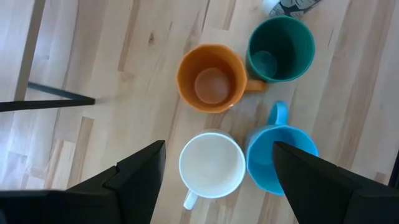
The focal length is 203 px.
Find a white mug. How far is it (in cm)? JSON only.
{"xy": [212, 165], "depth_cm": 32.3}
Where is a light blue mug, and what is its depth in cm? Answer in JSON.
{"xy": [261, 158], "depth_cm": 34.0}
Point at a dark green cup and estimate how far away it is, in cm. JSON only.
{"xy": [281, 47], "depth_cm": 30.3}
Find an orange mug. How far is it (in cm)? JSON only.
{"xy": [212, 84], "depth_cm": 34.1}
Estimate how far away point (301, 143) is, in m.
0.270
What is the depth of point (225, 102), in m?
0.308
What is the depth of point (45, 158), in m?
0.373
